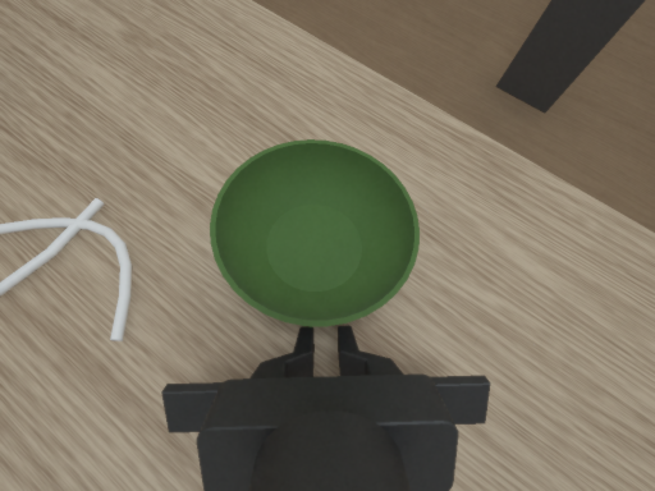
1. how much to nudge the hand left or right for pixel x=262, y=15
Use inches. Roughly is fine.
2 inches to the left to line up with pixel x=262, y=15.
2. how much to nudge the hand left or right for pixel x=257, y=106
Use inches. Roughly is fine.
2 inches to the left to line up with pixel x=257, y=106.
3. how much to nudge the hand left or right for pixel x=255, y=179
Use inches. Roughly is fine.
2 inches to the left to line up with pixel x=255, y=179.
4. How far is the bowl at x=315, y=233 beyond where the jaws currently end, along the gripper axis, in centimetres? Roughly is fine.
The bowl at x=315, y=233 is 5 centimetres ahead.
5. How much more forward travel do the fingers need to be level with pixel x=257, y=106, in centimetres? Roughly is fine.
Approximately 12 centimetres.
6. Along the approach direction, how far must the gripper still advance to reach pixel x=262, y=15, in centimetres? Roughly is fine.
Roughly 20 centimetres.
